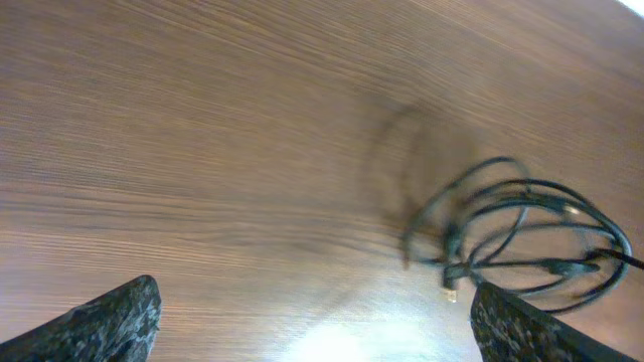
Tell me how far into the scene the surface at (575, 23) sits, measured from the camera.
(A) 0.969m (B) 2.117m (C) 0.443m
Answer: (C)
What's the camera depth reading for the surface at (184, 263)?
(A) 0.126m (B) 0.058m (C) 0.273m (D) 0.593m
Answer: (C)
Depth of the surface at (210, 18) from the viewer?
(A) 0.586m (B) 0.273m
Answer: (B)
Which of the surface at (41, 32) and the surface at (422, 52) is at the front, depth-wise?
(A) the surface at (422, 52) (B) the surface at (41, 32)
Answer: (B)
